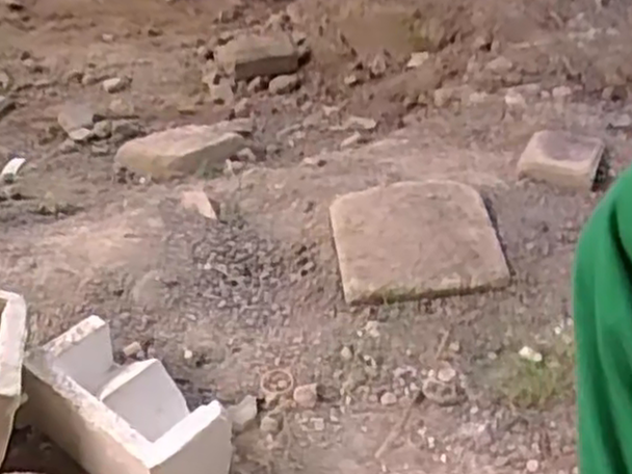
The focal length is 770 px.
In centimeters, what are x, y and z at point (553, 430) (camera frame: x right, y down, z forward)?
(24.4, 20.0, 81.2)

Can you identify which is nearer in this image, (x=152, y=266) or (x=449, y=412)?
(x=449, y=412)

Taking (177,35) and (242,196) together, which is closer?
(242,196)

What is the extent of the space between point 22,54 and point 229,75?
57.9 centimetres

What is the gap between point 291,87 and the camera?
1.82 meters

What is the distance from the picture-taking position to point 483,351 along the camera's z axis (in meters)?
0.89

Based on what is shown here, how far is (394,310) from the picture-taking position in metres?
0.92

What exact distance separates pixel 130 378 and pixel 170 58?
138.4 centimetres

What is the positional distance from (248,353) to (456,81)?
0.86 meters

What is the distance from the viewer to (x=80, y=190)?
4.641ft

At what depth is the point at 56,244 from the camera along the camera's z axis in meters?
1.04

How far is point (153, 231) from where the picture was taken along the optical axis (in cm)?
107.5

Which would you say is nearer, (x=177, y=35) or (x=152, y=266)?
(x=152, y=266)

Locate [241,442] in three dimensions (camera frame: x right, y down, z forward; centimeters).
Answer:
(-7.8, 21.4, 80.2)

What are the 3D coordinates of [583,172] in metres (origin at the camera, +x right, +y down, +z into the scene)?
(0.373, -0.091, 1.103)

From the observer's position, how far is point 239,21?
219.9cm

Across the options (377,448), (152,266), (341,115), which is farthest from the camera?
(341,115)

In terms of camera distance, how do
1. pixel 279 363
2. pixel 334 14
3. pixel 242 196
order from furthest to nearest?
pixel 334 14
pixel 242 196
pixel 279 363

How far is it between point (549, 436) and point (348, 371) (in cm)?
21.7

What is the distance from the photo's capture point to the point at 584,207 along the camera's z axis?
3.492 feet

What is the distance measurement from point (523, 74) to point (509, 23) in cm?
15.3

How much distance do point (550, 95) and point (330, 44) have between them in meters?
0.67

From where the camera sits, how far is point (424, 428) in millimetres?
815
